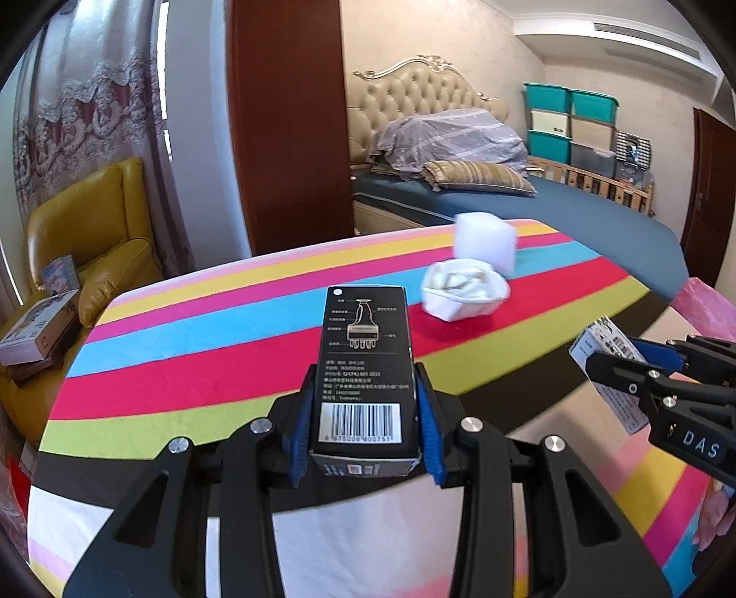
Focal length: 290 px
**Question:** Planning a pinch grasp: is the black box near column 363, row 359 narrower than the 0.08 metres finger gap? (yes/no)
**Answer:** yes

